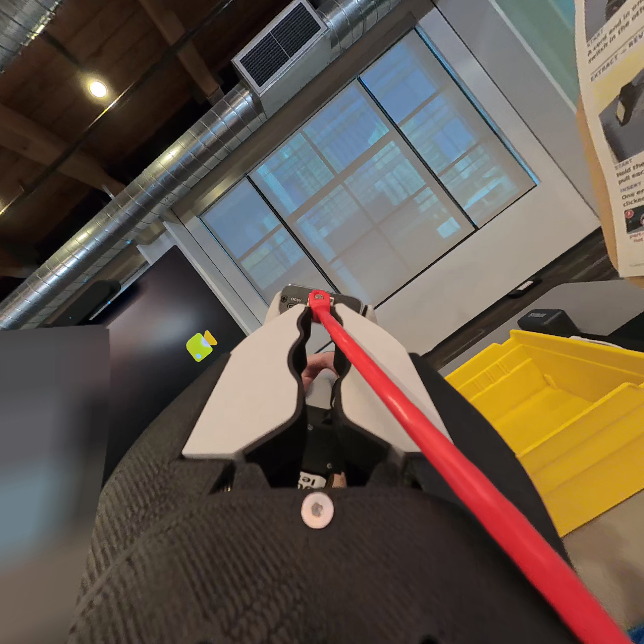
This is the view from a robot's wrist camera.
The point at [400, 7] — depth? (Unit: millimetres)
2661 mm
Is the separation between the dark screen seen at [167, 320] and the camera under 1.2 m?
no
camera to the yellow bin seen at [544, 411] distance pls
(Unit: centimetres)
38.9 cm
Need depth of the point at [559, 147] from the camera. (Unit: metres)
2.536 m
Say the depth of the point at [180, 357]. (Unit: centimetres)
156.4 cm
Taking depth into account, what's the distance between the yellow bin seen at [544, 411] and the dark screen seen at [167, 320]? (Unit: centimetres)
168.3 cm
